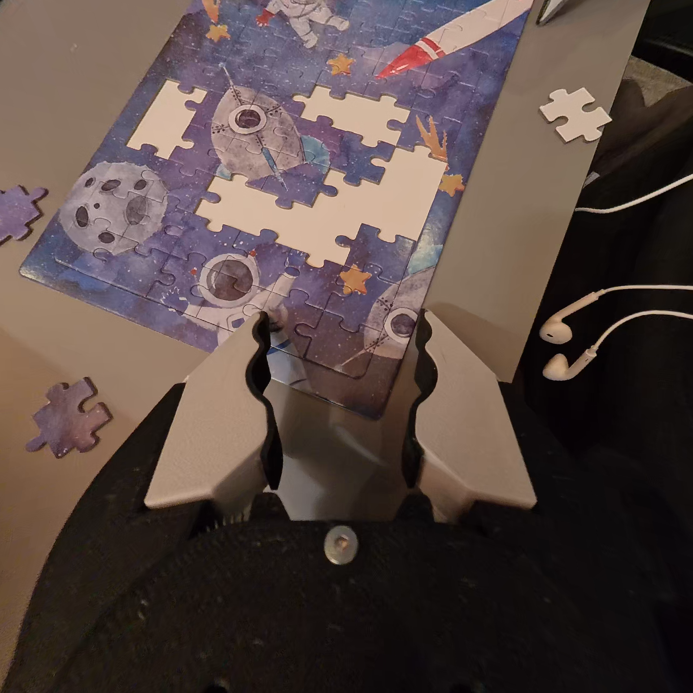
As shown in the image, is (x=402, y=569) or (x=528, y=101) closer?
(x=402, y=569)

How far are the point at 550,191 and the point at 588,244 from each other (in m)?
0.036

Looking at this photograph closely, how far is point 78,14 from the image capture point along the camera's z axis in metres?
0.201

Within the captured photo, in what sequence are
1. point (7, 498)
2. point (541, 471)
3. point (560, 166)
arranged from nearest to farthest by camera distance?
point (541, 471), point (7, 498), point (560, 166)

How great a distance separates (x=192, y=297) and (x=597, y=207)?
236 mm

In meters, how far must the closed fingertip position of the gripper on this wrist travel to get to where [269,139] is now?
0.122

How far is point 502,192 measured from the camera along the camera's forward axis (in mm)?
163

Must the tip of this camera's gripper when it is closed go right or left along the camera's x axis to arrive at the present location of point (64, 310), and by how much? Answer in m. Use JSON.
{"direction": "left", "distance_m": 0.153}

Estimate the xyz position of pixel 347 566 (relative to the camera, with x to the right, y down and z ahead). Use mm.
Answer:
(0, 36, 48)

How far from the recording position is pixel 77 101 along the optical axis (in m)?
0.186

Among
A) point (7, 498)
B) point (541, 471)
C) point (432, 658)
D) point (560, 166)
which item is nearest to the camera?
point (432, 658)

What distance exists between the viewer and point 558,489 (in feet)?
0.206

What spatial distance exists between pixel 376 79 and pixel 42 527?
0.988 feet

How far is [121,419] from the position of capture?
0.145 metres

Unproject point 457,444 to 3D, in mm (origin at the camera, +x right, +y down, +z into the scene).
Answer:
(28, 24, 72)

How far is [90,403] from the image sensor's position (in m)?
0.148

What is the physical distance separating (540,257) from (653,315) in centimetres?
5.6

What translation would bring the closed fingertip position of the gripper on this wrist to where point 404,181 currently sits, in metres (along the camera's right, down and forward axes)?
(0.033, -0.080, 0.014)

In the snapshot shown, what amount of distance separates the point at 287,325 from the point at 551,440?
11.9 cm

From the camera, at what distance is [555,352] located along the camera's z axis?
0.160m

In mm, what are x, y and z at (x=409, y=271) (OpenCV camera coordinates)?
(34, -40, 156)

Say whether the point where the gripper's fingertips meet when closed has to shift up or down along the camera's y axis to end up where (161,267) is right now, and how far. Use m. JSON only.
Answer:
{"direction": "up", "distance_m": 0.029}

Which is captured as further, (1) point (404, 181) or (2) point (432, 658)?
(1) point (404, 181)

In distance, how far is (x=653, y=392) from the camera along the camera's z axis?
0.438 ft

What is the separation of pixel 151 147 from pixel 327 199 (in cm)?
11.5

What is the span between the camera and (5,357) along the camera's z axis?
0.504 ft

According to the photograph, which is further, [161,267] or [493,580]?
[161,267]
